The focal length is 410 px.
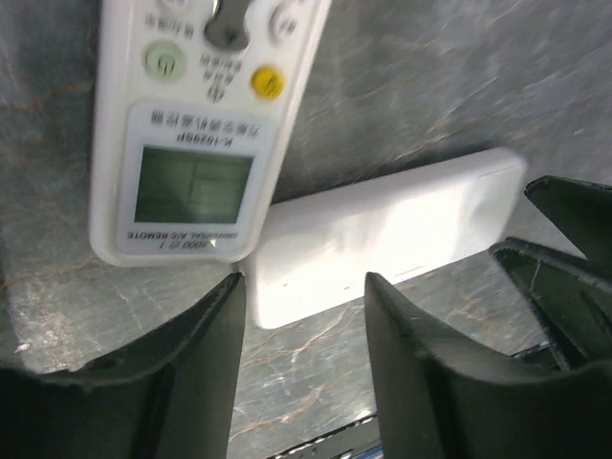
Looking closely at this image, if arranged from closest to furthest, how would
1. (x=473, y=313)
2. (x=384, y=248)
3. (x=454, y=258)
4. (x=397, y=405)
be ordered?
(x=397, y=405)
(x=384, y=248)
(x=454, y=258)
(x=473, y=313)

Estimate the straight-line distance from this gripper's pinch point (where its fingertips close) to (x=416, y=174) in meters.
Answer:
0.065

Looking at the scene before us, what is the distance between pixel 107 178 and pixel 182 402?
0.057 metres

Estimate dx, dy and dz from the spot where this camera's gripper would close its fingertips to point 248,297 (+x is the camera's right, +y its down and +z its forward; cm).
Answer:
(-2.1, 0.7, 0.7)

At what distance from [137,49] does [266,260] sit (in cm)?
7.7

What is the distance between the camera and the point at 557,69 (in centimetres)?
18.1

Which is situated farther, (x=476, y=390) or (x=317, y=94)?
(x=317, y=94)

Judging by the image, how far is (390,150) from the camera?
16.5 cm

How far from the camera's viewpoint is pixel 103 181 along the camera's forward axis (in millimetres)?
100

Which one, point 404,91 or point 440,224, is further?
point 440,224

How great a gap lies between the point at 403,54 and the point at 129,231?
106 millimetres

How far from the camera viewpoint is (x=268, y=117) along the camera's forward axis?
0.109 meters

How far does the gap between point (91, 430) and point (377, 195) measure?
0.411ft

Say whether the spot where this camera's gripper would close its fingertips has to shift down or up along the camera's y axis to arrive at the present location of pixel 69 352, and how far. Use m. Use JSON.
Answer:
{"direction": "down", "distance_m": 0.027}

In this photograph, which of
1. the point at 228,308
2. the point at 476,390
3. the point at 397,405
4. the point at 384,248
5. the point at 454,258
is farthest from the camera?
the point at 454,258

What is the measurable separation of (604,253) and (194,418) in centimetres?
19.7

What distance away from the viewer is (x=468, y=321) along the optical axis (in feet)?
0.958

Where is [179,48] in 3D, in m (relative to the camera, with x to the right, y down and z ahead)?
(-0.028, -0.040, 0.090)

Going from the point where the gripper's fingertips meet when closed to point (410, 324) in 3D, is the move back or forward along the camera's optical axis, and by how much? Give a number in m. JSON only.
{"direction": "back", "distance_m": 0.054}

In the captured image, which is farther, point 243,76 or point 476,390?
point 243,76

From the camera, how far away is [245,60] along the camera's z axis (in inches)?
3.84

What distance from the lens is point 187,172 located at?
108mm

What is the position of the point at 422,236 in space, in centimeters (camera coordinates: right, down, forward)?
(5.0, 0.3, 17.7)

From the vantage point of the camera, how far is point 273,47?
9.9 cm

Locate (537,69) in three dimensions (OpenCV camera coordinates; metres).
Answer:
(0.100, -0.069, 0.176)

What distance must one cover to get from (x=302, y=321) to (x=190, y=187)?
114mm

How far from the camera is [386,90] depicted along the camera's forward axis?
0.485 ft
